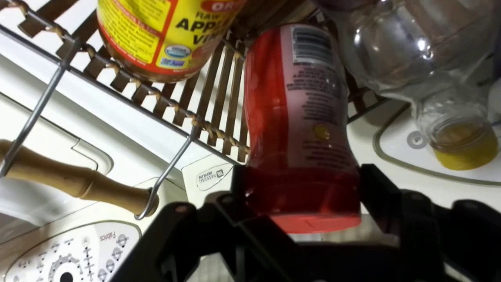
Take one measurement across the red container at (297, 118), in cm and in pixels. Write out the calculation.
Real span ≈ 5.5 cm
Edge pixels: (248, 130), (345, 127)
Span in pixels = √((345 - 248)² + (130 - 127)²) = 97 px
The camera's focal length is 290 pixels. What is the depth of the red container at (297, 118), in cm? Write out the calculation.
Depth = focal length × real span / span in pixels = 290 × 5.5 / 97 = 16.4 cm
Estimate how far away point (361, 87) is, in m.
0.224
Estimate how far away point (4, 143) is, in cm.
16.6
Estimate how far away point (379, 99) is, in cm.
21.5
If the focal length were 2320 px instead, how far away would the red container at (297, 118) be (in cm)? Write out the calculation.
Depth = focal length × real span / span in pixels = 2320 × 5.5 / 97 = 131.5 cm
